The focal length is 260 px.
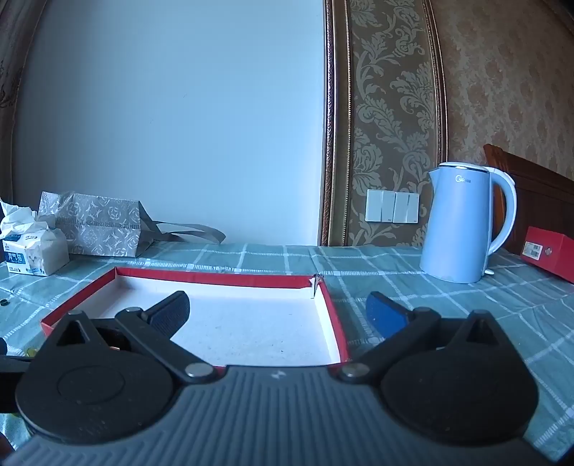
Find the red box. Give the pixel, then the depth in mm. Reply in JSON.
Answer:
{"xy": [330, 305], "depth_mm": 299}

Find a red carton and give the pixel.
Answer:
[551,253]

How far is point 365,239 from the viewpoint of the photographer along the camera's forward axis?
0.74 metres

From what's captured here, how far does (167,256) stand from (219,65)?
58.9cm

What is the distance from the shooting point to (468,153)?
754 mm

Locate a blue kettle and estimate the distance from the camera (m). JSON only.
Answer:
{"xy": [461, 224], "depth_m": 0.429}

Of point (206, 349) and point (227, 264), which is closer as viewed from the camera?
point (206, 349)

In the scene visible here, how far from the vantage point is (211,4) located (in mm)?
646

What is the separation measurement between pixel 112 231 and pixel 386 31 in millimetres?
940

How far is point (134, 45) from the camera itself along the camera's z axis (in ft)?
2.18

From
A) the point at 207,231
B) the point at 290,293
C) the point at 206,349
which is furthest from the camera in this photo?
the point at 207,231

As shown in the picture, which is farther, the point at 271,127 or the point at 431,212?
the point at 271,127

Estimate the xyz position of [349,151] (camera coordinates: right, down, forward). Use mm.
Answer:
(195, -208, 684)

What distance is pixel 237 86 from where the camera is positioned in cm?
71.8

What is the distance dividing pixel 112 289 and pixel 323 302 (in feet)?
1.01

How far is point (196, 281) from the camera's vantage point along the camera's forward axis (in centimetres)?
37.4

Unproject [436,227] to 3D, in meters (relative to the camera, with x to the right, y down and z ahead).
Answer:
(0.323, -0.001, 0.475)

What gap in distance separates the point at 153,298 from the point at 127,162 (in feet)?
1.95

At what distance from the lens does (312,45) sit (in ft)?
2.26

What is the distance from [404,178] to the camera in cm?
71.1
